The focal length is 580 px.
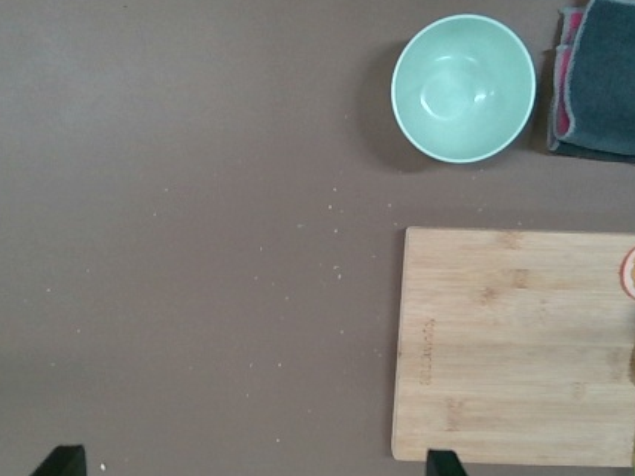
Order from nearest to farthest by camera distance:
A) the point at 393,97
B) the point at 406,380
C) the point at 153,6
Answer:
the point at 393,97 < the point at 153,6 < the point at 406,380

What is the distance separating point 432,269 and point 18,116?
16.58 inches

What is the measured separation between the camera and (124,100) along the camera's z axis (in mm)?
540

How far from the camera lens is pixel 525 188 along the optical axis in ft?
1.818

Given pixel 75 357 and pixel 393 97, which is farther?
pixel 75 357

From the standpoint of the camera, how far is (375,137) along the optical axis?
0.547 meters

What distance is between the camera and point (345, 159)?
549 mm

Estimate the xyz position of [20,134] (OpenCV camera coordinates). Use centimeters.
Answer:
(-28.6, -9.9, 54.4)

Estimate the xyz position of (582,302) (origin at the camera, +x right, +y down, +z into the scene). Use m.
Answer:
(0.255, 0.063, 0.558)

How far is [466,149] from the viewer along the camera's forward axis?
1.681 ft

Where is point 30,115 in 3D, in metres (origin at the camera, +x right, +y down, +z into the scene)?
(-0.274, -0.117, 0.541)

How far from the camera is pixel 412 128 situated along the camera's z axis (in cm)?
51.4

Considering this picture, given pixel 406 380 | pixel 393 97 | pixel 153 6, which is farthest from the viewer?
pixel 406 380

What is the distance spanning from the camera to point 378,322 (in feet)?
1.880

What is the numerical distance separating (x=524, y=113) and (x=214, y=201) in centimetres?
28.8

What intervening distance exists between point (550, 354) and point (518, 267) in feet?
0.314

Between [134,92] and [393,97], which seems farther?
[134,92]

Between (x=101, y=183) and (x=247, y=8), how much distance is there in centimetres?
21.5

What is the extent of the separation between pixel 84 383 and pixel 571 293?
19.50 inches

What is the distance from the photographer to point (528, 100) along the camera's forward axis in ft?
1.598

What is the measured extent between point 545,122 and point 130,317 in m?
0.443

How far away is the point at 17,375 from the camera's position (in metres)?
0.580

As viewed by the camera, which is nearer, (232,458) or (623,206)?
(623,206)
